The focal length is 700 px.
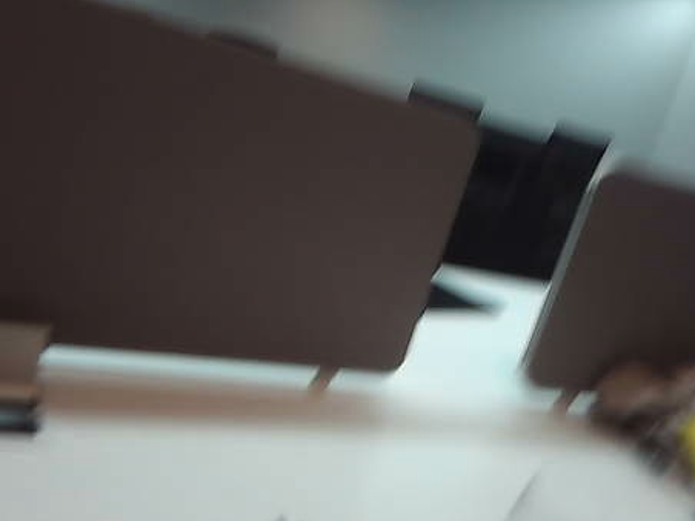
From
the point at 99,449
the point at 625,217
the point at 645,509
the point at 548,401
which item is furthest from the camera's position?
the point at 548,401

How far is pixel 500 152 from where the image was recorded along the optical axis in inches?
113.09

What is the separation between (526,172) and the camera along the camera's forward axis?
2944 mm

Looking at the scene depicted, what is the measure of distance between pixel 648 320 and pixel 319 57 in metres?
4.68

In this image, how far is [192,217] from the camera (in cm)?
70.7

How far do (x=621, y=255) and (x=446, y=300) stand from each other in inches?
22.06

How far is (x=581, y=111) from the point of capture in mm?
6002

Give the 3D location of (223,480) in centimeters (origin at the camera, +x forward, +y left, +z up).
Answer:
(60.6, 10.8, -19.2)

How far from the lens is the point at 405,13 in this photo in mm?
5401

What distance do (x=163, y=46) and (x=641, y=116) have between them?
6204mm

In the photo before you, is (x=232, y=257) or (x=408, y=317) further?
(x=408, y=317)

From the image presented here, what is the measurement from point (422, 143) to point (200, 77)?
0.25 metres

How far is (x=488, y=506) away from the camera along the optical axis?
0.70 metres

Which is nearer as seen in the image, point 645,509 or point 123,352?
point 123,352

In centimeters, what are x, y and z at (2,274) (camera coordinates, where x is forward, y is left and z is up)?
(65.5, 32.0, -1.3)

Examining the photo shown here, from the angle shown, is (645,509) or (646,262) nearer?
(645,509)

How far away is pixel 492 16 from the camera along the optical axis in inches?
220.11

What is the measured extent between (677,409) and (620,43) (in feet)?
18.59

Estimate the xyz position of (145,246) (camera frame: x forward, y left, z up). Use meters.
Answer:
(0.698, 0.201, 0.014)

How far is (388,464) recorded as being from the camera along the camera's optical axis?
2.353 ft

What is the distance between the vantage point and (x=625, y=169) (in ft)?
2.99

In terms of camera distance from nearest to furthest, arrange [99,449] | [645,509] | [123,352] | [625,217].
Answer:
[99,449], [123,352], [645,509], [625,217]

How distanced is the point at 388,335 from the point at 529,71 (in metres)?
5.41
